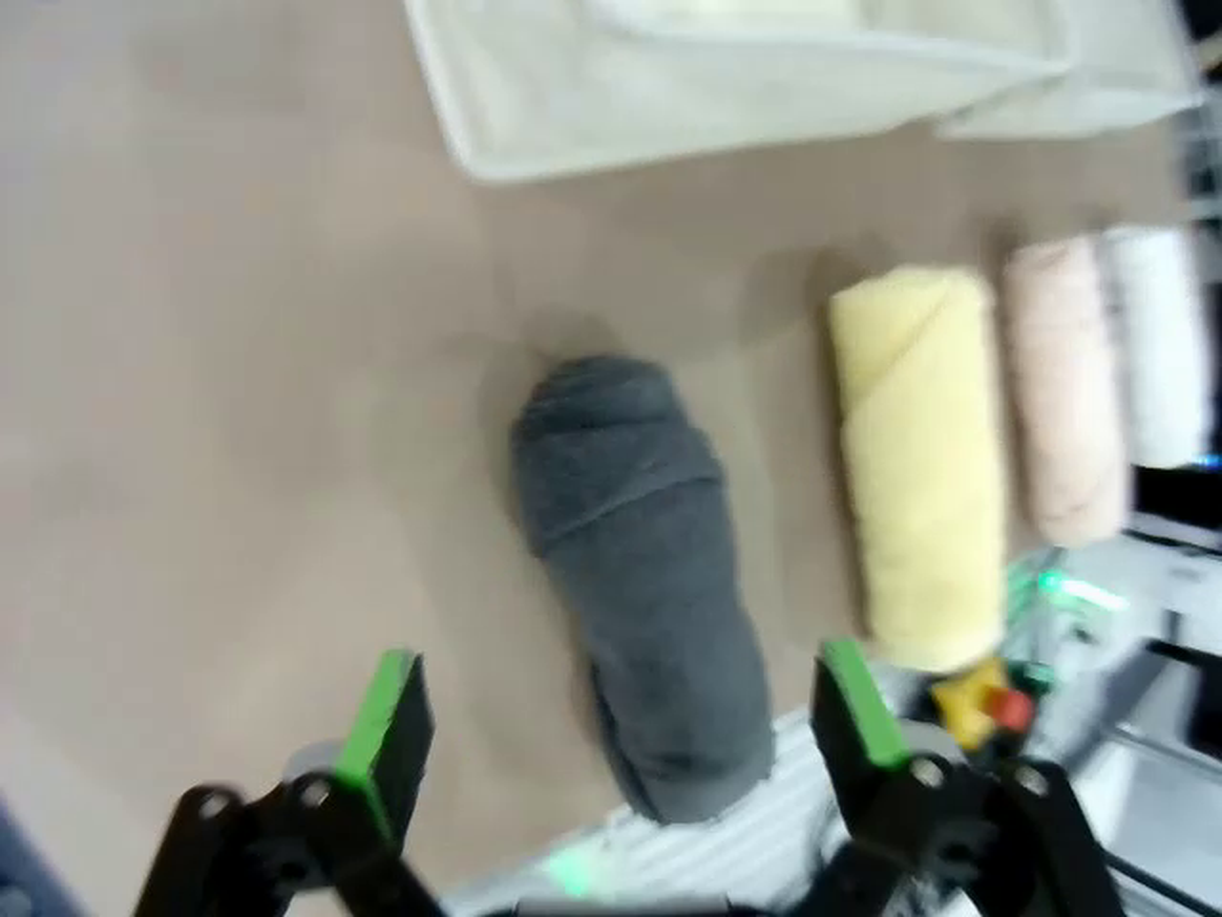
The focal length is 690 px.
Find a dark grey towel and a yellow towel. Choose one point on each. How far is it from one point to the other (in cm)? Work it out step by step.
Dark grey towel: at (621, 488), depth ≈ 24.0 cm
Yellow towel: at (909, 329), depth ≈ 30.8 cm
Difference across the image ≈ 15.9 cm
Depth difference = 30.8 − 24.0 = 6.8 cm
Total distance = √(difference across the image² + depth difference²) = √(15.9² + 6.8²) = 17.3 cm
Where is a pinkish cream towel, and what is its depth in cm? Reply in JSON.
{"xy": [1062, 352], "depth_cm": 37.8}
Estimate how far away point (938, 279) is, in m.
0.313
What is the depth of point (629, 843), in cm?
51.6
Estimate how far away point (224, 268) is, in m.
0.233
